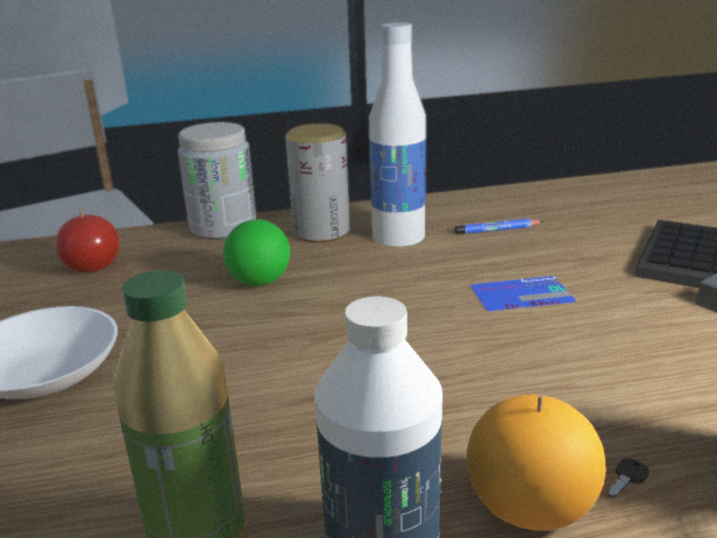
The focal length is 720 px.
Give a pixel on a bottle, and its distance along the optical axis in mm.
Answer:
(177,423), 355 mm

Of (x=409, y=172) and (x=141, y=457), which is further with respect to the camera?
(x=409, y=172)

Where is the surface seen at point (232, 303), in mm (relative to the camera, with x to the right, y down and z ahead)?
(-123, 33, 695)

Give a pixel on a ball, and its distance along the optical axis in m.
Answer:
(256, 253), 0.686 m

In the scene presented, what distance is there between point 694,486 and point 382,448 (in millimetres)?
232

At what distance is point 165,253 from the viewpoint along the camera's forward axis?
808 mm

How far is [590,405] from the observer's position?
0.53 metres

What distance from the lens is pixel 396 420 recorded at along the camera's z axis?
0.34 metres

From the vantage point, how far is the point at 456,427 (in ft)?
1.69

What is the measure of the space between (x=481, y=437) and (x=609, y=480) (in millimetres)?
108

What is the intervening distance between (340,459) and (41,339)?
15.00 inches

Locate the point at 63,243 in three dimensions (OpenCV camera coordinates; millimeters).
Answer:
(-304, -26, 735)

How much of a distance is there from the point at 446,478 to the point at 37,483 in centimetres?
27.2

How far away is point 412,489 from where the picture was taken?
1.198ft

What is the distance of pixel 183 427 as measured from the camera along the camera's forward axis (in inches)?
14.08

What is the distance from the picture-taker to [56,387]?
540 mm

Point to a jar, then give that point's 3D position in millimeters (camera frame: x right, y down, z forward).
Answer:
(215, 178), at (-159, -100, 798)

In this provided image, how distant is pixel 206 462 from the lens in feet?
1.22
